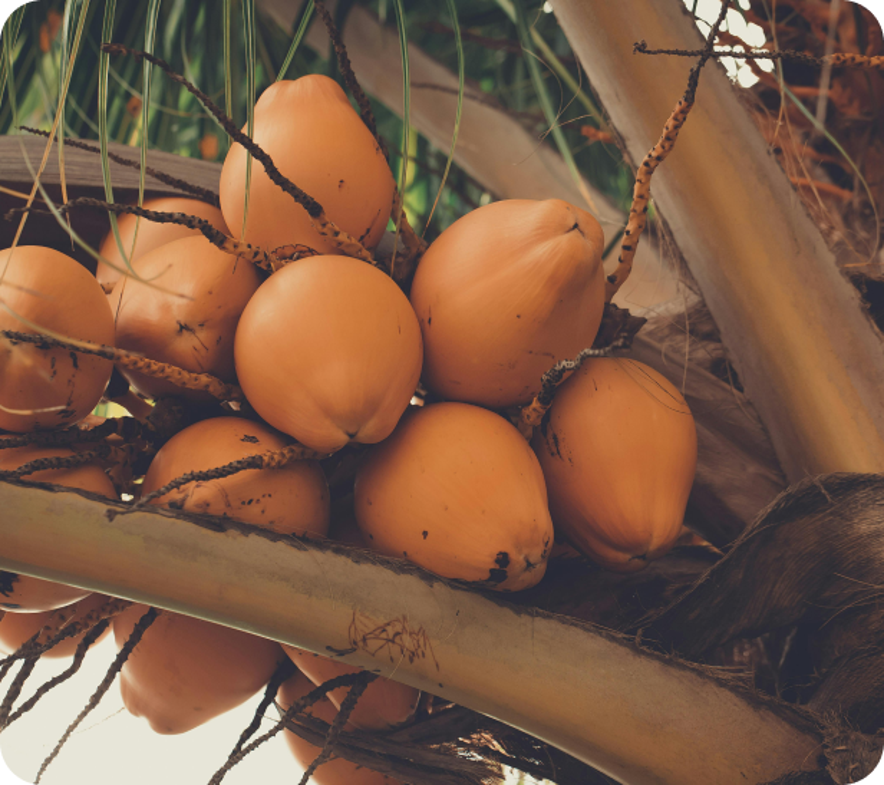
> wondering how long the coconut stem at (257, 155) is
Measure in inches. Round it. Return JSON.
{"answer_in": 12}
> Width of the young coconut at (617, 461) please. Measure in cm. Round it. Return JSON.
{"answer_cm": 14}
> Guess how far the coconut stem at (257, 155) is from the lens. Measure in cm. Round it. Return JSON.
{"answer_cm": 84}
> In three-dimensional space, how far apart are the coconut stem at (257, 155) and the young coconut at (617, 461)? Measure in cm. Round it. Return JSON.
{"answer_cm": 42}
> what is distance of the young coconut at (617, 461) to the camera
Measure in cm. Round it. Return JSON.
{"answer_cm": 93}
